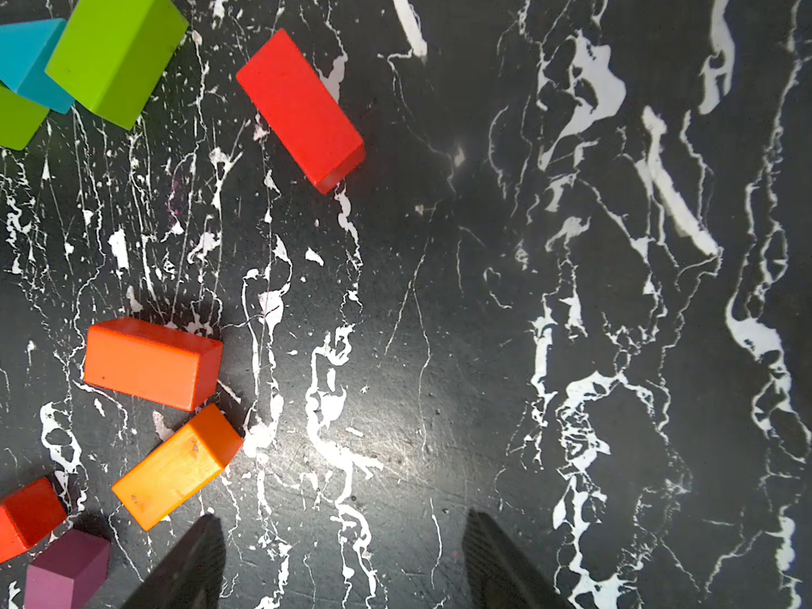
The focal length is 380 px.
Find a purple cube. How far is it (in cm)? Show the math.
Pixel: (67, 571)
Endpoints: (30, 564), (99, 586)
Size in the image = sqrt((99 - 30)^2 + (586 - 564)^2) = 72 px
Actual size: about 4.1 cm
Distance = focal length * actual size / size in the image = 380 * 4.1 / 72 = 21.6 cm
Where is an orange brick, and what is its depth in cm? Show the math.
Pixel: (185, 464)
Endpoints: (161, 445), (199, 491)
Size in the image = sqrt((199 - 161)^2 + (491 - 445)^2) = 60 px
Actual size: about 3.0 cm
Distance = focal length * actual size / size in the image = 380 * 3.0 / 60 = 19.0 cm
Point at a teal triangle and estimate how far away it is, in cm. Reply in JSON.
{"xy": [15, 49], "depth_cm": 17.9}
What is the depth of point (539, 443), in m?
0.208
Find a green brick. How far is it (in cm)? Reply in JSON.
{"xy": [124, 30], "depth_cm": 17.2}
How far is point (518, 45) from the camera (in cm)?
18.3
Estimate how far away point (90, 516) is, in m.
0.244
